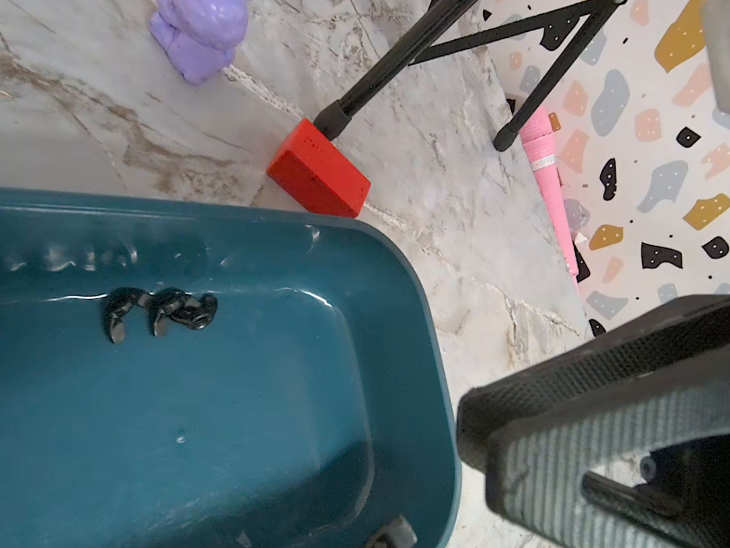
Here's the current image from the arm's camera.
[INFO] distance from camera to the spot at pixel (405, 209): 356 millimeters
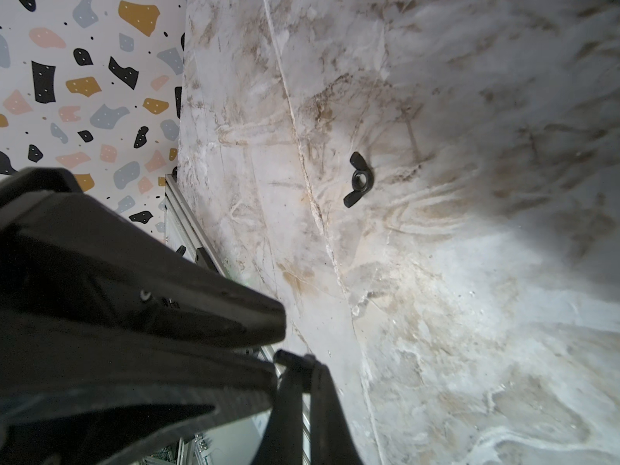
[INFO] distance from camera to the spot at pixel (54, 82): 380 millimeters
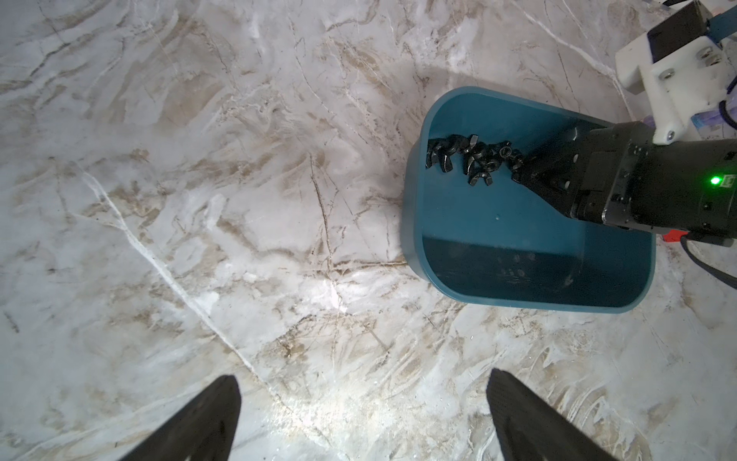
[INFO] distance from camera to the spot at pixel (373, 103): 260 millimeters
